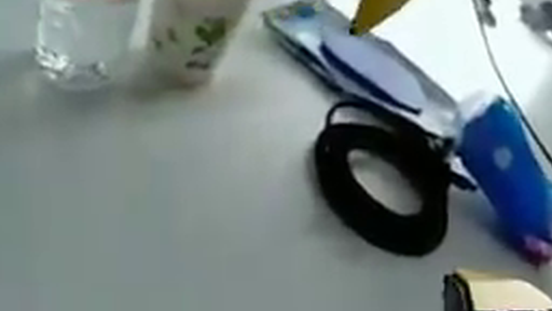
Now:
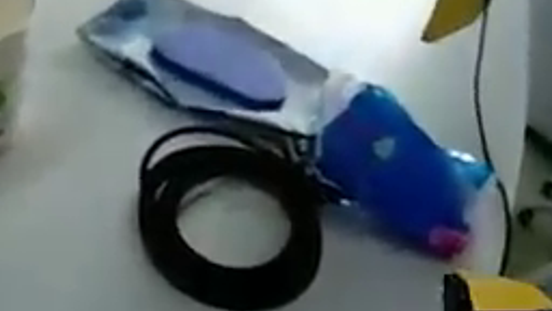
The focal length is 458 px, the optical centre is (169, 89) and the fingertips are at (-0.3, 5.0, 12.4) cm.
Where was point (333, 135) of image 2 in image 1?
[467, 136]
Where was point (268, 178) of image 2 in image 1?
[411, 161]
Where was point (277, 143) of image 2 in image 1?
[420, 137]
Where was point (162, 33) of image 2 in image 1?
[330, 36]
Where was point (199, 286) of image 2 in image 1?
[362, 220]
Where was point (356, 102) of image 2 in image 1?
[489, 112]
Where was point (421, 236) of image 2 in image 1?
[520, 240]
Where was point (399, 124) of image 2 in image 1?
[517, 140]
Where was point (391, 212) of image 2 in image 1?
[502, 213]
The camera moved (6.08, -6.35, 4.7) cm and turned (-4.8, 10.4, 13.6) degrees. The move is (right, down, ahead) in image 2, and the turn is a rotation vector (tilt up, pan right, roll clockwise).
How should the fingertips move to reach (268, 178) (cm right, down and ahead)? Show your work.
Same point in image 1: (411, 161)
Lens distortion: large, but it mostly cancels out here
Corrected for the turn = (411, 161) rotated by (4.8, -10.4, -13.6) degrees = (318, 74)
Parallax in y = 74 - 178 = -104 px
Pixels from centre = 74 - 89 = -15 px
Depth = (focal length × move down - pixels from centre × move ahead) / parallax = (458 × (-6.35) - (-15) × 4.7) / (-104) = (-2908.3 - (-70.5)) / (-104) = -2837.8 / (-104) = 27.3 cm
Right of the camera ≈ 6.1 cm
Down from the camera ≈ 5.4 cm
From the fingertips = (right, down, depth) - fingertips = (6.1, 5.4, 27.3) - (-0.3, 5.0, 12.4) = (6.4, 0.4, 14.9) cm
Would closing now pinch that exact spot? no
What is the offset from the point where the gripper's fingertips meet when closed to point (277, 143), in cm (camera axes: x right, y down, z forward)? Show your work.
Same point in image 1: (420, 137)
Lens distortion: large, but it mostly cancels out here
Corrected for the turn = (420, 137) rotated by (4.8, -10.4, -13.6) degrees = (321, 50)
Parallax in y = 50 - 143 = -93 px
Pixels from centre = 50 - 89 = -39 px
Depth = (focal length × move down - pixels from centre × move ahead) / parallax = (458 × (-6.35) - (-39) × 4.7) / (-93) = (-2908.3 - (-183.3)) / (-93) = -2725 / (-93) = 29.3 cm
Right of the camera ≈ 7.1 cm
Down from the camera ≈ 3.5 cm
From the fingertips = (right, down, depth) - fingertips = (7.1, 3.5, 29.3) - (-0.3, 5.0, 12.4) = (7.4, -1.5, 16.9) cm
Would closing now pinch that exact spot? no
